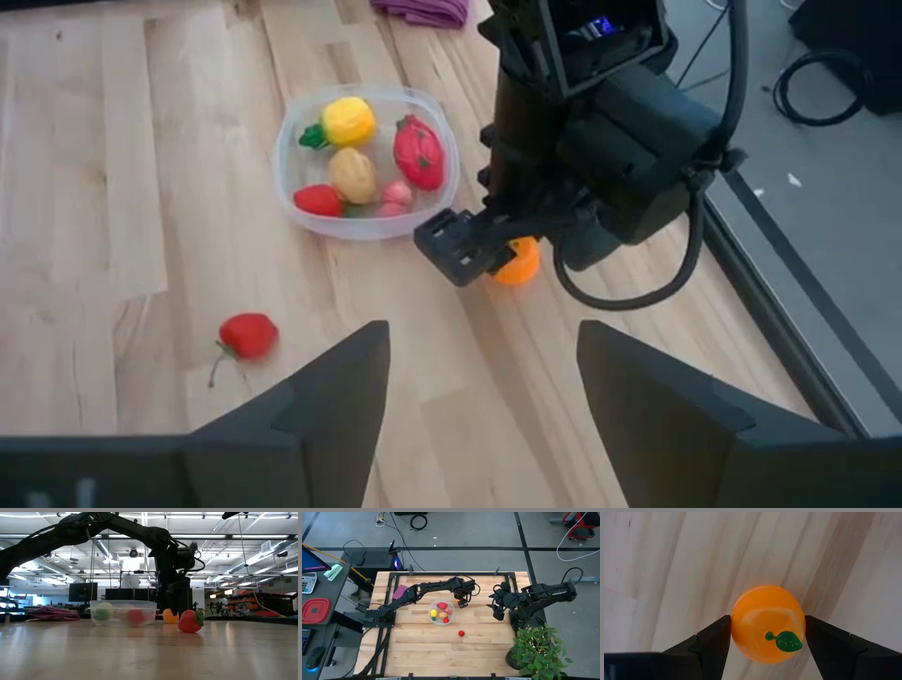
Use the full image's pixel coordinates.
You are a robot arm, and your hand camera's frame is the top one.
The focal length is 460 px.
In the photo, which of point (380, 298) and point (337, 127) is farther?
point (337, 127)

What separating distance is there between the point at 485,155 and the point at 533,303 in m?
0.176

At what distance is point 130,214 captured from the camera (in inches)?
17.18

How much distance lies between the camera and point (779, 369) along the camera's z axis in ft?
1.453

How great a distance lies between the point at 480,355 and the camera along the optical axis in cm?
41.4

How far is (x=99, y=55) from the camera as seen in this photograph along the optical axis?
20.53 inches

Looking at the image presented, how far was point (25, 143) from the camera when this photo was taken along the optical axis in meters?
0.460

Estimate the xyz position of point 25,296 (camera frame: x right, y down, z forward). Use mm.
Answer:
(-365, 35, 393)

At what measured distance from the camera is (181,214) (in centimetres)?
44.2

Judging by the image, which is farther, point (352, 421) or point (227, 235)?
point (227, 235)

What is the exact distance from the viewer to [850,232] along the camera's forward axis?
1.587 metres

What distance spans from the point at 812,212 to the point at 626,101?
1.838 m

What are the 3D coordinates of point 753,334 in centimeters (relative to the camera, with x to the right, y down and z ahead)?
(30.8, 7.9, 45.5)

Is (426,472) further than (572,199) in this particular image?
Yes

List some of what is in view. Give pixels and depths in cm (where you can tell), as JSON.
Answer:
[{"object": "orange toy fruit", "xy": [520, 263]}, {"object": "round clear tupperware", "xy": [289, 142]}, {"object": "red toy fruit", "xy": [248, 334], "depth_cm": 37.1}]

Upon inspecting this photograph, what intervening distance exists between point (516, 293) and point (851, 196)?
188.6 centimetres

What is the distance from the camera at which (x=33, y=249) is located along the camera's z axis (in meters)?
0.412

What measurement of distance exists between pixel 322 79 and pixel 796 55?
2.297 metres
